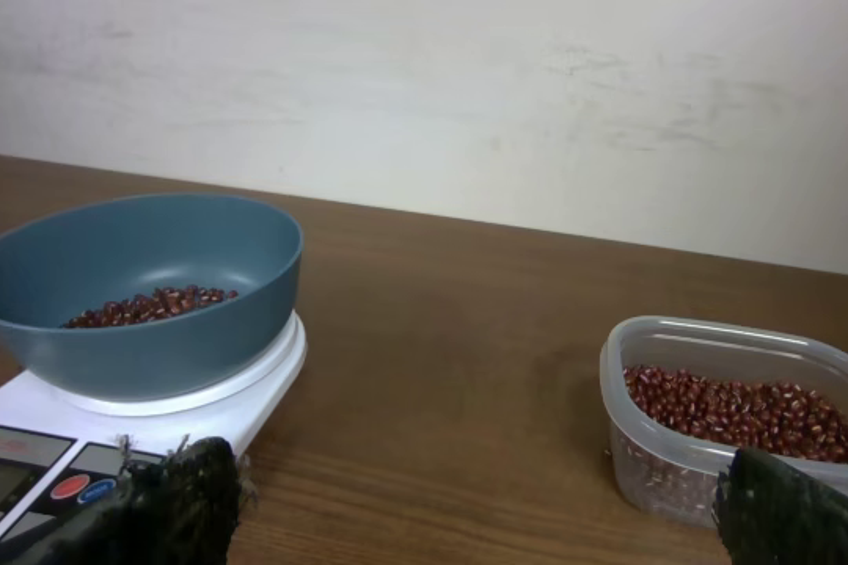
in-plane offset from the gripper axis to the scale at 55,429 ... left 9.3 in / down 4.6 in
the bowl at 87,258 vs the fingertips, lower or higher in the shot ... higher
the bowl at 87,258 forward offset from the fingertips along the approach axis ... 9.4 in
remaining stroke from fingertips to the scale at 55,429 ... 5.7 in
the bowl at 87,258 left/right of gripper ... left
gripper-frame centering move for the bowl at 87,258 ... left 10.5 in / down 2.1 in
